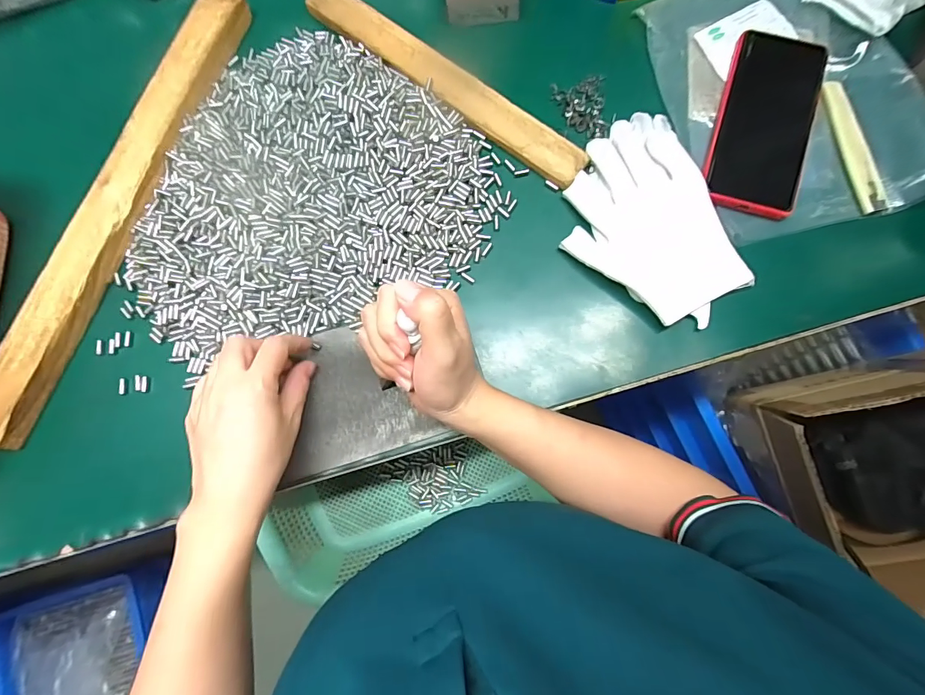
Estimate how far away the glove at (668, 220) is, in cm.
34.9
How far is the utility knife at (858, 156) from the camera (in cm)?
35.7
